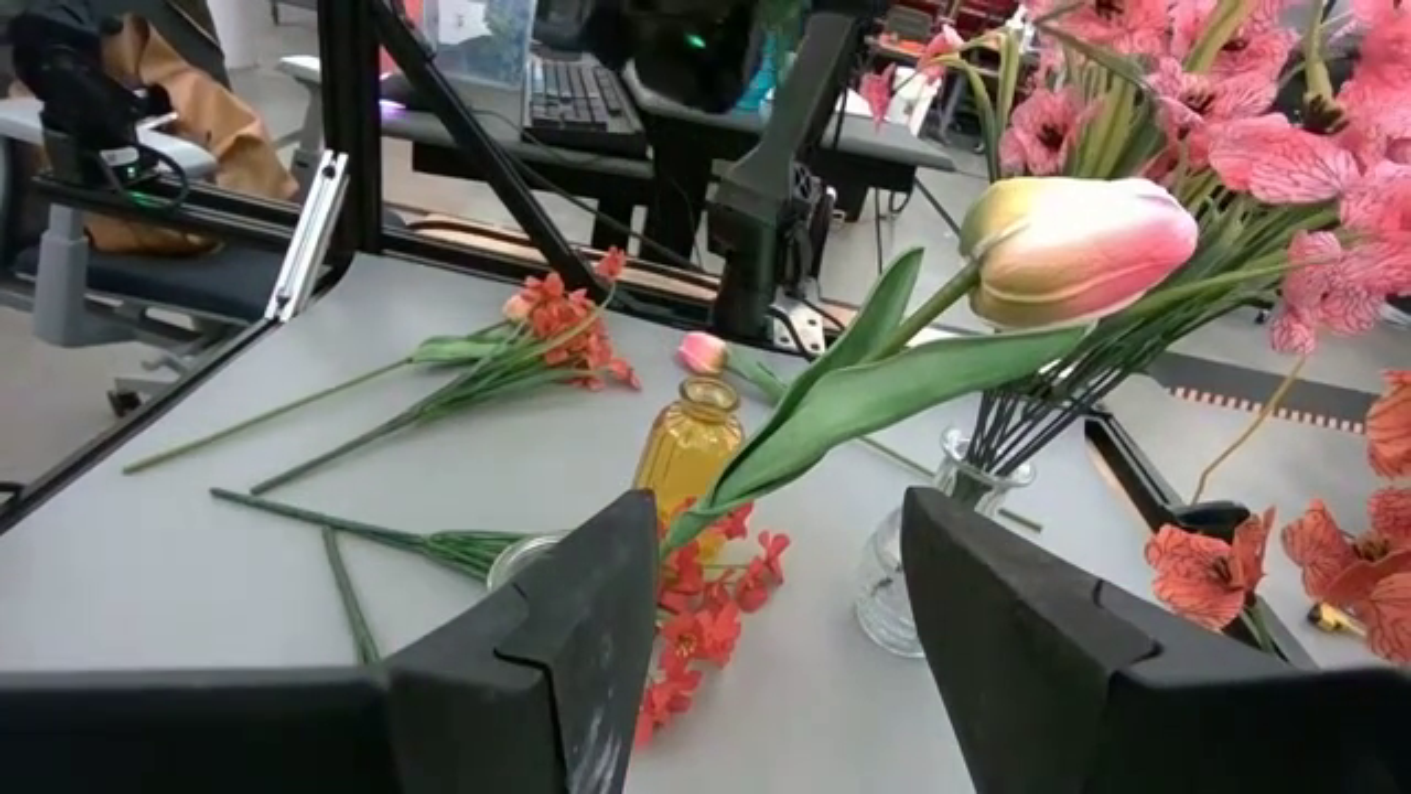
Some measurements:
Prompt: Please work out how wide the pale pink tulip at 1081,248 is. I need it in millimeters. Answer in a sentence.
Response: To grasp the pale pink tulip at 1081,248, the gripper must open about 30 mm.

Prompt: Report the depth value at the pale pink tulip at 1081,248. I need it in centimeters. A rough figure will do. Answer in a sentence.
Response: From where the picture was taken, the pale pink tulip at 1081,248 is about 14 cm away.

